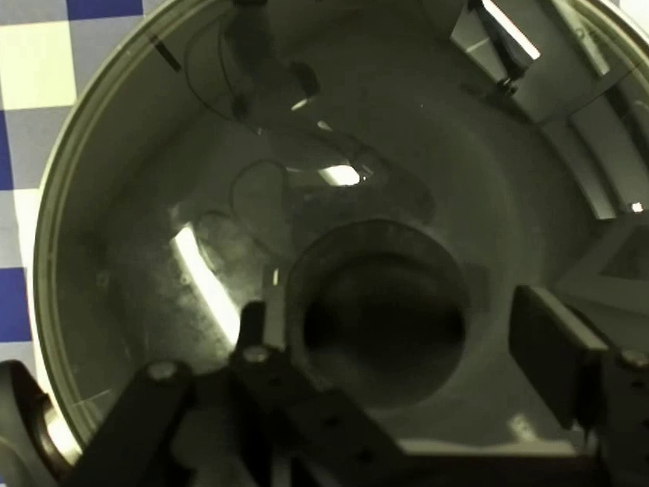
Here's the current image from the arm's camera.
- Tell me the distance from the camera to the point at 396,448. Tell me briefly.
- Depth: 9.0 centimetres.
- Tell me the distance from the camera to the point at 231,433. Tell me briefly.
- Depth: 11.6 centimetres.
- Tell me the distance from the camera to the point at 537,319. Tell me briefly.
- Depth: 15.4 centimetres.
- Tell me the distance from the camera to the point at 5,256. Tell me briefly.
- Depth: 31.2 centimetres.
- Tell me the distance from the camera to the point at 50,435. Tell me briefly.
- Depth: 22.6 centimetres.
- Tell me the distance from the camera to the point at 86,456. Tell me briefly.
- Depth: 9.1 centimetres.
- Checking: how far is the point at 551,340 from my camera right now? Tell me briefly.
- Depth: 14.6 centimetres.
